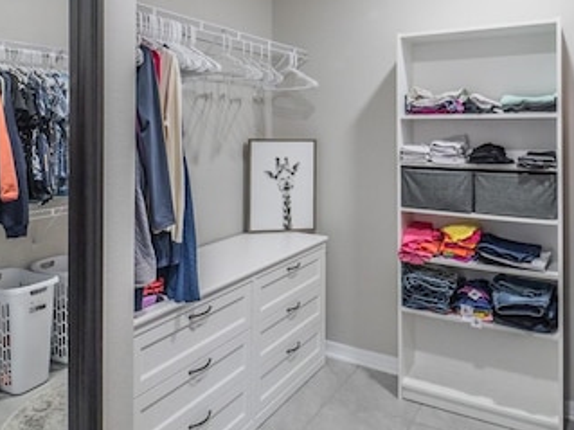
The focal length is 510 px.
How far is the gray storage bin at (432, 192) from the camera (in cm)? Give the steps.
Edge pixels: (400, 188), (473, 192)
Actual span ≈ 38.8 cm
Span in pixels = sqrt((473 - 400)^2 + (192 - 188)^2) = 73 px
Depth = focal length * actual span / span in pixels = 510 * 38.8 / 73 = 271.1 cm
